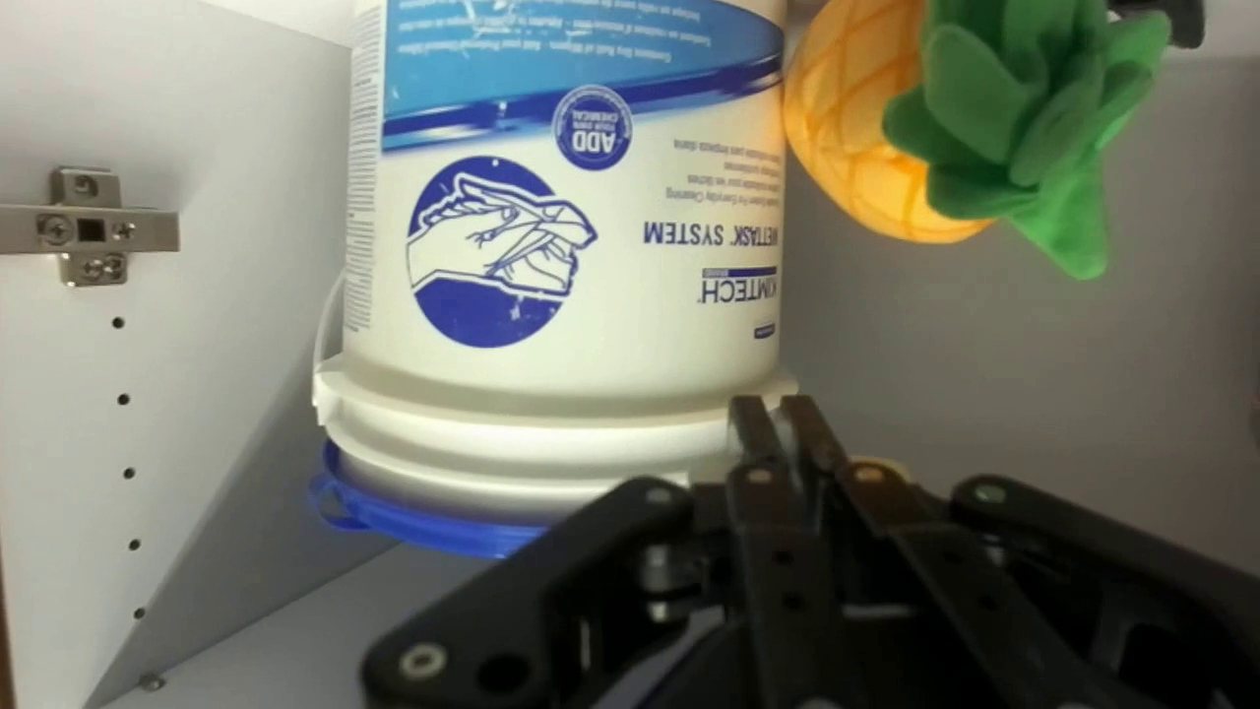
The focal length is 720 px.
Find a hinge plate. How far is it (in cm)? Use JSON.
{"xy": [81, 227], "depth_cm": 25.9}
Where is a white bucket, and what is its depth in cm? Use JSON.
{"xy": [566, 208], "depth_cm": 20.9}
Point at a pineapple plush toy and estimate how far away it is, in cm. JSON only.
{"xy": [960, 99], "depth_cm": 13.6}
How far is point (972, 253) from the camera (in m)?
0.379
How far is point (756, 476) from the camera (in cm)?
12.7
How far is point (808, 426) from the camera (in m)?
0.151
